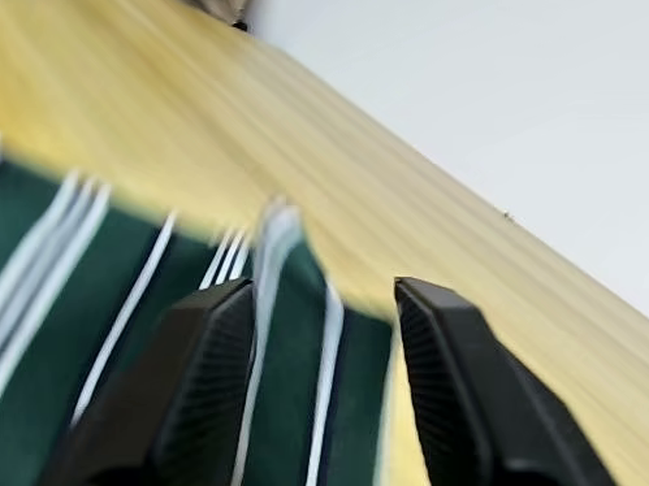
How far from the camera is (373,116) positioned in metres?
0.766

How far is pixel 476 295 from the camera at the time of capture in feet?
1.149

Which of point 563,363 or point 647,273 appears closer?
point 563,363

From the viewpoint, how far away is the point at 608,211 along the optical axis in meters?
0.559

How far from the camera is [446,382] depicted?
64 mm

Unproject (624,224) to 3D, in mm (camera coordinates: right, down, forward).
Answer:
(419, -26, 548)

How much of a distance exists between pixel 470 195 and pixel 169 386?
2.217 feet

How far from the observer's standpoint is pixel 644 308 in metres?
0.545

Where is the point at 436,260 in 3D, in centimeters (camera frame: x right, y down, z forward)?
(10.6, 1.7, 37.2)

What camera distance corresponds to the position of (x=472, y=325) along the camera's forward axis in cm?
7.1

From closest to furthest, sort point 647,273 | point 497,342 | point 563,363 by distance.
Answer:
1. point 497,342
2. point 563,363
3. point 647,273

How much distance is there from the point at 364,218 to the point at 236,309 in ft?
0.962

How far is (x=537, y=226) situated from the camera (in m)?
0.614

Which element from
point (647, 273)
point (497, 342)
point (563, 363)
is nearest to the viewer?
point (497, 342)

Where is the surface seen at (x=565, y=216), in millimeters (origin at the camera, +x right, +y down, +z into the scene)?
(360, -40, 589)

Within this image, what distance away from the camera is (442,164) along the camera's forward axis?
0.692m

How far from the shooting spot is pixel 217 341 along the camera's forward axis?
0.244 feet

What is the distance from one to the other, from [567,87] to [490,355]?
2.137ft

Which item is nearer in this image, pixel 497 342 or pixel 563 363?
pixel 497 342

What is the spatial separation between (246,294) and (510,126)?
64.3 centimetres

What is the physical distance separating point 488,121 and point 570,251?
9.39 inches

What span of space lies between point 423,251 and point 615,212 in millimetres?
365
